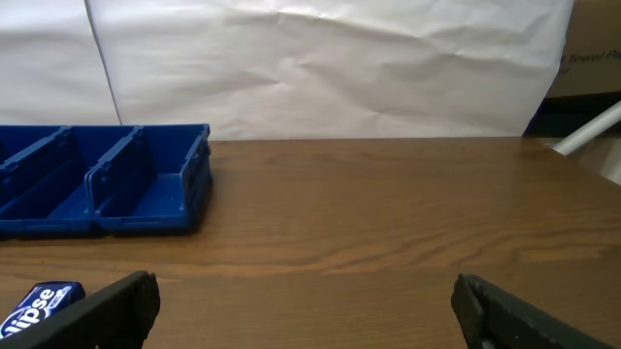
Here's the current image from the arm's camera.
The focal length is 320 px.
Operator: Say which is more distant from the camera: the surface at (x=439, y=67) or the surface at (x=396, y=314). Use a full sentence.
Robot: Of the surface at (x=439, y=67) and the surface at (x=396, y=314), the one sitting further away is the surface at (x=439, y=67).
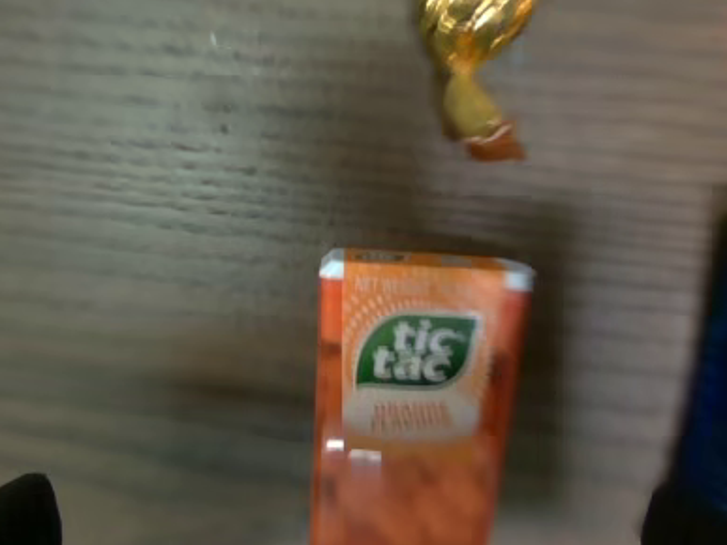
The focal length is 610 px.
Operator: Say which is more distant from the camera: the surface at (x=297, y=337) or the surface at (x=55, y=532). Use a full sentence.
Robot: Of the surface at (x=297, y=337) and the surface at (x=55, y=532), the one sitting further away is the surface at (x=297, y=337).
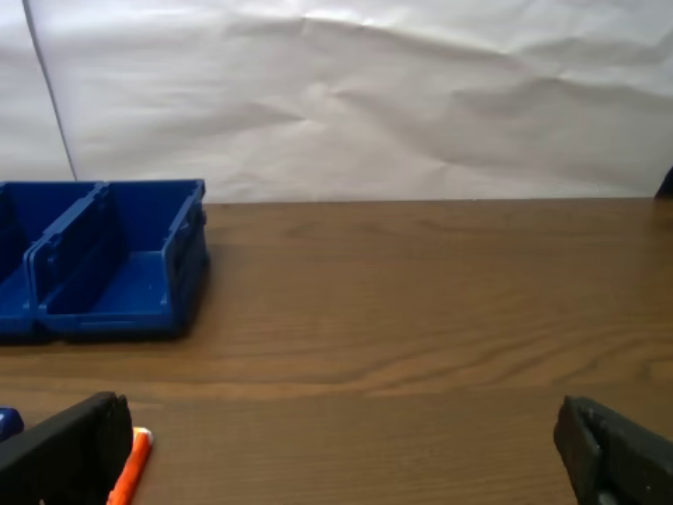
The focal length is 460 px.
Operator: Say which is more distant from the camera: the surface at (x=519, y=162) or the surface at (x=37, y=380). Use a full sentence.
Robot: Of the surface at (x=519, y=162) and the surface at (x=37, y=380), the one sitting further away is the surface at (x=519, y=162).
